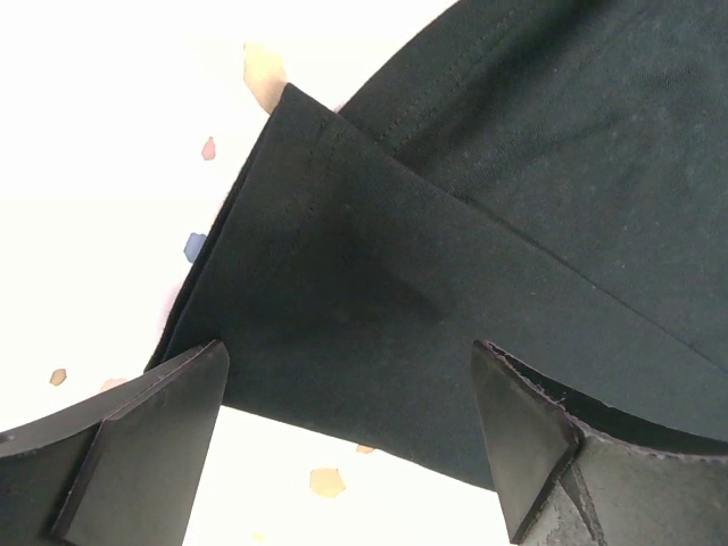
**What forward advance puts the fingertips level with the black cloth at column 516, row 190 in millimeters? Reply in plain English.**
The gripper's remaining advance to be level with the black cloth is 47 millimetres.

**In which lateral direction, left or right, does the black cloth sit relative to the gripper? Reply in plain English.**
To bring the tool in line with the black cloth, nudge it right.

